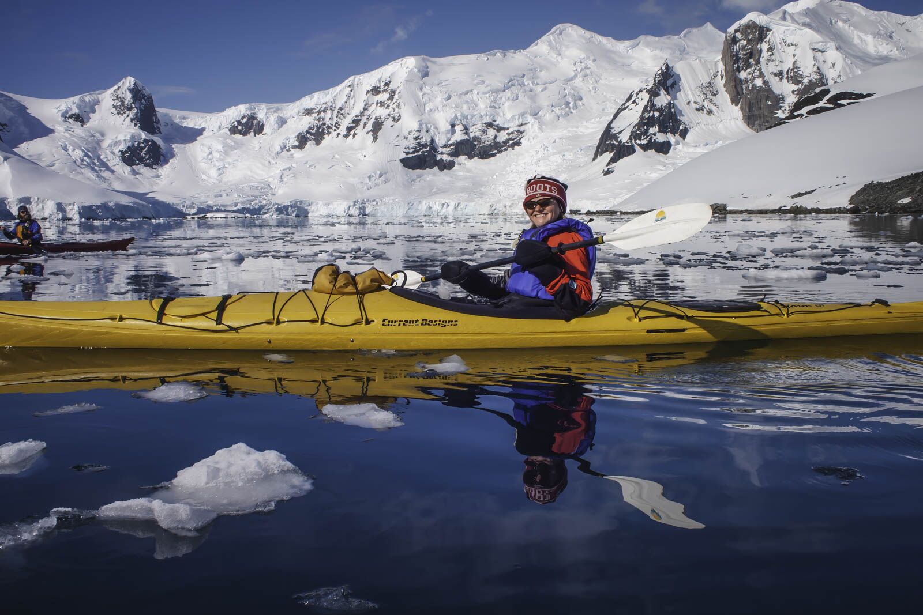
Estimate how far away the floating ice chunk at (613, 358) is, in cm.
438.9
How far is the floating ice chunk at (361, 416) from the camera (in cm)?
307.0
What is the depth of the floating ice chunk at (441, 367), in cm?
414.8
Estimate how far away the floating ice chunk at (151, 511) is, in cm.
200.6
